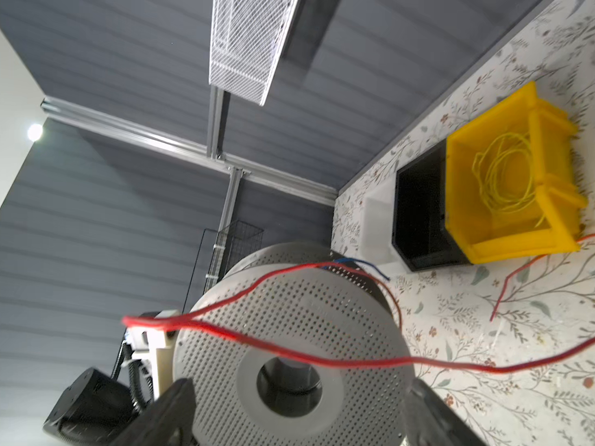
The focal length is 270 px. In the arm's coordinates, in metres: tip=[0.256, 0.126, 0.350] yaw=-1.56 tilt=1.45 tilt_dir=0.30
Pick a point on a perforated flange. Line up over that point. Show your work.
Perforated flange: pixel (309, 310)
Where the gripper would land: right of the image
Error right in the image ≈ -0.067 m
Error up in the image ≈ 0.078 m
Image right, in the arm's axes = (cos(yaw), sin(yaw)) = (cos(-1.56), sin(-1.56)) = (0.011, -1.000)
Image up, in the arm's axes = (-sin(yaw), cos(yaw)) = (1.000, 0.011)
Move = error right * image right + error up * image up = -0.067 * (0.011, -1.000) + 0.078 * (1.000, 0.011) = (0.077, 0.068) m
Goal = tip + move = (0.256, 0.126) + (0.077, 0.068) = (0.333, 0.194) m
Length of the move = sqrt(0.077^2 + 0.068^2) = 0.103 m
Lined up before moving (within 0.02 m)? 0.103 >= 0.02, so no
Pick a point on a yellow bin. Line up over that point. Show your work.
Yellow bin: pixel (499, 244)
Where the gripper would land: right of the image
Error right in the image ≈ -0.038 m
Error up in the image ≈ 0.207 m
Image right, in the arm's axes = (cos(yaw), sin(yaw)) = (cos(-1.56), sin(-1.56)) = (0.011, -1.000)
Image up, in the arm's axes = (-sin(yaw), cos(yaw)) = (1.000, 0.011)
Move = error right * image right + error up * image up = -0.038 * (0.011, -1.000) + 0.207 * (1.000, 0.011) = (0.207, 0.040) m
Goal = tip + move = (0.256, 0.126) + (0.207, 0.040) = (0.463, 0.166) m
Length of the move = sqrt(0.207^2 + 0.040^2) = 0.211 m
Lined up before moving (within 0.02 m)? 0.211 >= 0.02, so no
